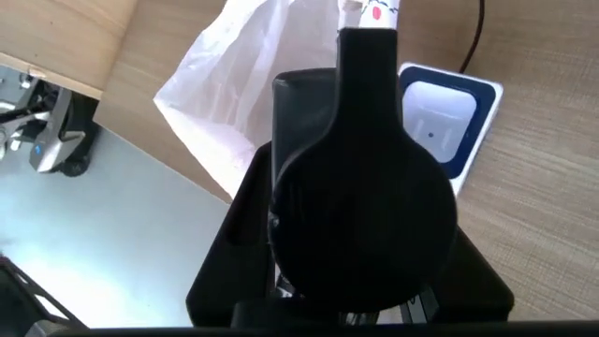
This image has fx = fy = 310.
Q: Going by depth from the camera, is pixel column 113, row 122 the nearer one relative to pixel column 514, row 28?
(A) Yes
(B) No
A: B
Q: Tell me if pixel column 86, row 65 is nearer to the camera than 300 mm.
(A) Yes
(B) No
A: B
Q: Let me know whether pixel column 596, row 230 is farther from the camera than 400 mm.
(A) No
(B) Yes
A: A
